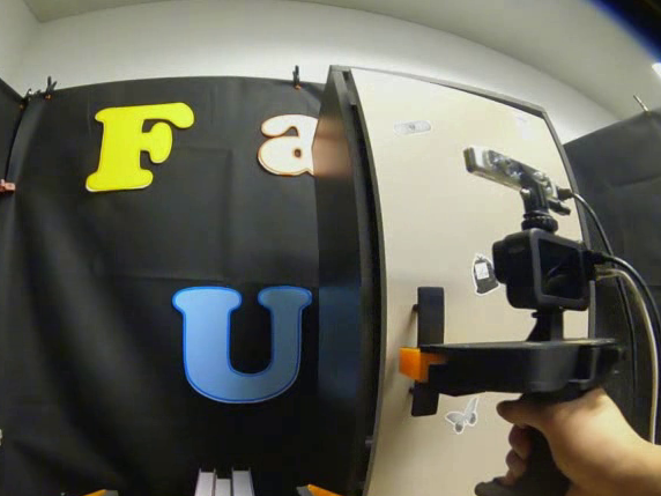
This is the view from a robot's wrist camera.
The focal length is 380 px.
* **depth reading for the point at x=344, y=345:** 19 inches
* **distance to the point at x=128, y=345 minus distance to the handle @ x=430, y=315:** 13 inches
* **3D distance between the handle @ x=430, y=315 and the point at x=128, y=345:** 27 inches
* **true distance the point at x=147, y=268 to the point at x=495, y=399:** 30 inches
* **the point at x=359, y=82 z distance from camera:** 20 inches
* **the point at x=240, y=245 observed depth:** 34 inches
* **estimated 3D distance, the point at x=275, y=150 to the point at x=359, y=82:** 20 inches
